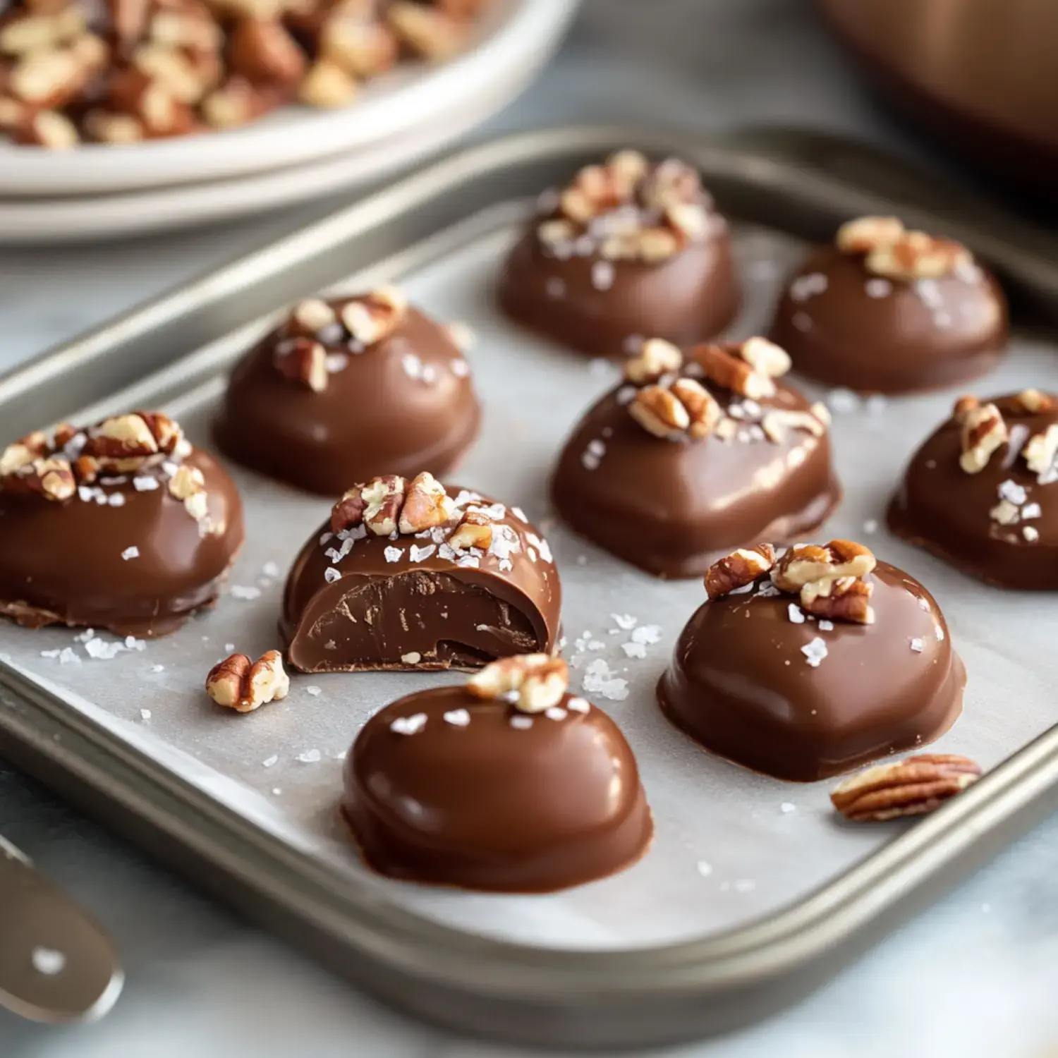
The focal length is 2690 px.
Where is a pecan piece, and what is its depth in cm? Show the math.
Location: (905, 786)
Edges: (834, 804), (980, 768)
Apparent size = √((980 - 834)² + (804 - 768)²) = 150 px
Real size ≈ 2.0 cm
Distance = focal length × real size / apparent size = 2690 × 2.0 / 150 = 35.9 cm
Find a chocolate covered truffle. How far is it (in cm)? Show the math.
Location: (496, 785)
Edges: (346, 781), (642, 789)
Apparent size = √((642 - 346)² + (789 - 781)²) = 296 px
Real size ≈ 3.9 cm
Distance = focal length × real size / apparent size = 2690 × 3.9 / 296 = 35.4 cm
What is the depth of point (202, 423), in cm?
45.7
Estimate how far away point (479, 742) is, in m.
0.356
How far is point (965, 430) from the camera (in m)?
0.422
